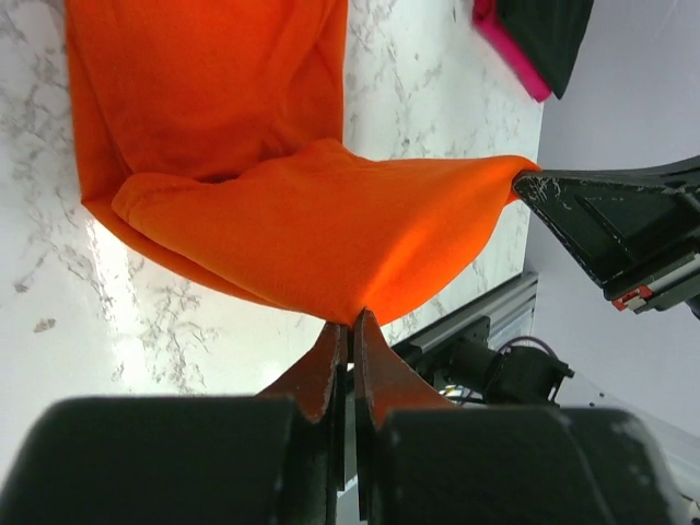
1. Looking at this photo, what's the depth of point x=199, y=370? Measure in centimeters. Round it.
32
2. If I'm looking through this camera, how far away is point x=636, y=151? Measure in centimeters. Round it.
65
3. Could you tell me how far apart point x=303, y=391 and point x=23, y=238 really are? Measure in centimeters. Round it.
22
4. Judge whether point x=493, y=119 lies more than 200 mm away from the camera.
Yes
